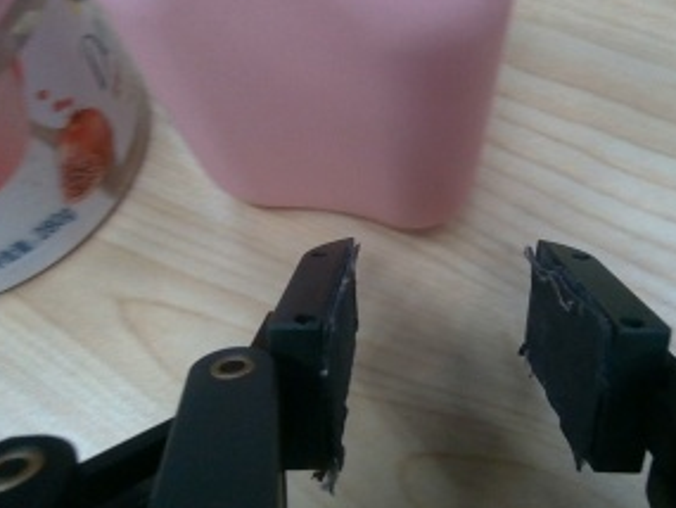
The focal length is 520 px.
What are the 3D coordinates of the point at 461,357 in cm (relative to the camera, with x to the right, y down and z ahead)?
(2.8, 2.3, 11.3)

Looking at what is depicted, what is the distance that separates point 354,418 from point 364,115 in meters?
0.063

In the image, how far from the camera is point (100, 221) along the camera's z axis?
139 millimetres

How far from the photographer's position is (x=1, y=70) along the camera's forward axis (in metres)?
0.102

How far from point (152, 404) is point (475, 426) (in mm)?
70

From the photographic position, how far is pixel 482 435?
105 millimetres

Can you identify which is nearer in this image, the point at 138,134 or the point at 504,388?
the point at 504,388

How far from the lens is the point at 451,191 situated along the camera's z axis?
11.3cm

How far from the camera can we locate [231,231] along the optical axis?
0.134 metres

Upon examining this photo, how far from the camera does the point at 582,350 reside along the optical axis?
72 mm

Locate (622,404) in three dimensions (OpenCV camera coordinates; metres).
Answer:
(0.039, 0.021, 0.067)

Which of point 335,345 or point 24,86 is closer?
point 335,345

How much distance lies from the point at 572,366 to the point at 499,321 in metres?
0.040

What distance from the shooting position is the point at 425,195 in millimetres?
111

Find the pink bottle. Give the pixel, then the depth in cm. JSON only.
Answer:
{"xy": [330, 96], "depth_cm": 9.0}

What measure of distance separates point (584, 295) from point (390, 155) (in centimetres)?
4.5

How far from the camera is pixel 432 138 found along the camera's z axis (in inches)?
3.74

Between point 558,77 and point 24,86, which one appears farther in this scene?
point 558,77
